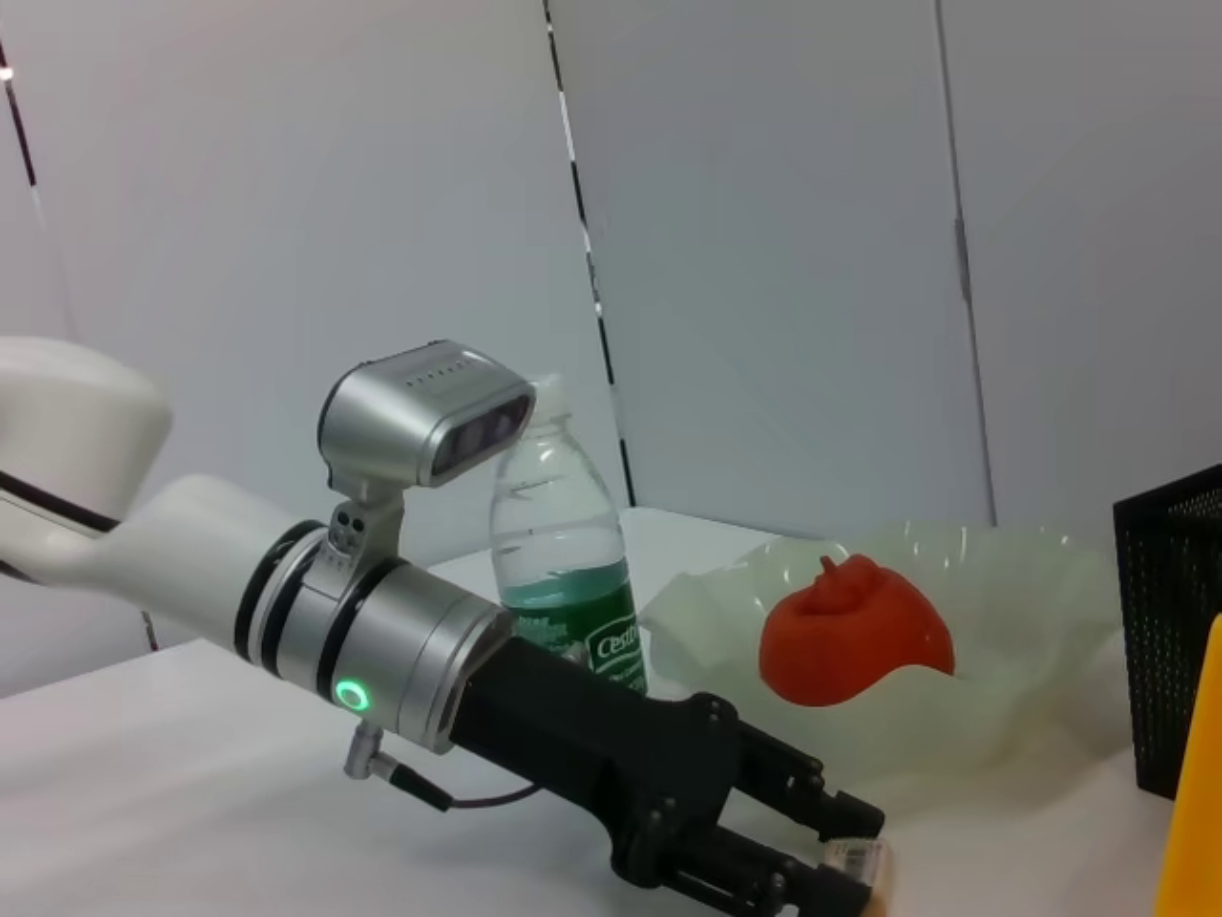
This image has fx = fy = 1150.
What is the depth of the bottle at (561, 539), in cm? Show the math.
Physical size ≈ 5.6 cm
Endpoints: (493, 551), (619, 530)
Apparent size = √((619 - 493)² + (551 - 530)²) = 128 px
Distance from the camera = focal length · physical size / apparent size = 1150 · 5.6 / 128 = 50.3 cm
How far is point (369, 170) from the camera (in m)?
0.89
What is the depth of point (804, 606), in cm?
53.3
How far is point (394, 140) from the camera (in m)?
0.90
